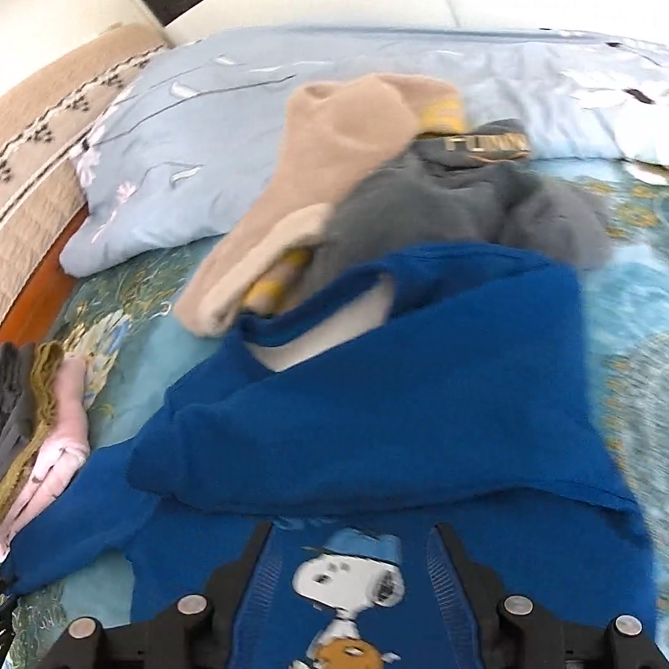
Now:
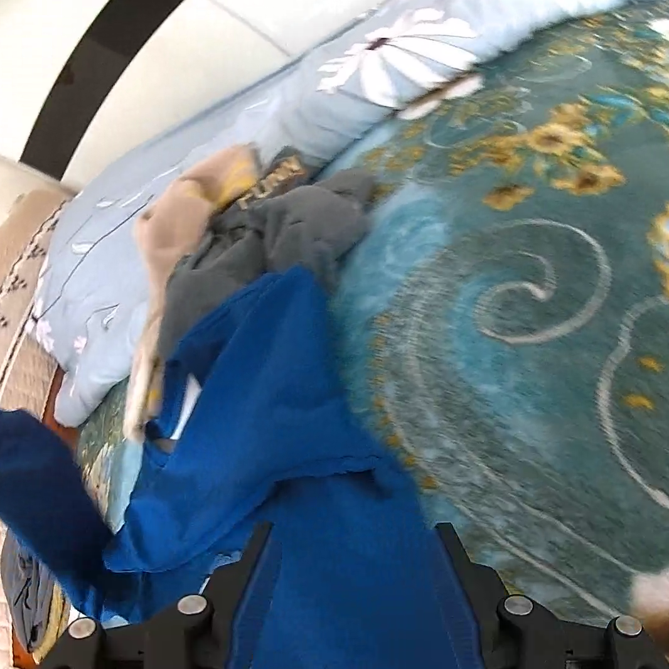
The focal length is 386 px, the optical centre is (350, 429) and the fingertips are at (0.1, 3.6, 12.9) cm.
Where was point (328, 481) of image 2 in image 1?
[571, 506]
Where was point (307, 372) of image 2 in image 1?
[577, 382]
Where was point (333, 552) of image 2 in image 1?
[568, 580]
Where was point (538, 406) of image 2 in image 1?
out of view
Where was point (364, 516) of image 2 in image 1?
[611, 555]
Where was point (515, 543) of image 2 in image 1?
out of view
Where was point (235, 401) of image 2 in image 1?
[456, 362]
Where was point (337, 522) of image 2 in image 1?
[574, 551]
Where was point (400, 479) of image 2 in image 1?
[642, 530]
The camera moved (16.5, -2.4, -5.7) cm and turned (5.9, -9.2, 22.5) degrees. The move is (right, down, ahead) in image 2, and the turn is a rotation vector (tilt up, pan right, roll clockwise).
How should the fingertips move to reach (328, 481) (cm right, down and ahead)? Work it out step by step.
Same point in image 1: (571, 506)
Lens distortion: too large to triangulate
Depth: about 20.9 cm
Right of the camera = (x - centre x) * depth / focal length = (328 - 350) * 20.9 / 386 = -1.2 cm
Down from the camera = (y - centre y) * depth / focal length = (481 - 429) * 20.9 / 386 = 2.8 cm
From the fingertips = (right, down, depth) - fingertips = (-1.2, 2.8, 20.9) - (0.1, 3.6, 12.9) = (-1.3, -0.8, 8.0) cm
Would the fingertips close on that exact spot? no
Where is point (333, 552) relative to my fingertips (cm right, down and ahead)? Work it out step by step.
Same point in image 1: (568, 580)
Lens distortion: too large to triangulate
Depth: about 19.3 cm
Right of the camera: about -0.9 cm
Down from the camera: about 6.4 cm
From the fingertips = (right, down, depth) - fingertips = (-0.9, 6.4, 19.3) - (0.1, 3.6, 12.9) = (-1.0, 2.8, 6.4) cm
Would the fingertips close on that exact spot? no
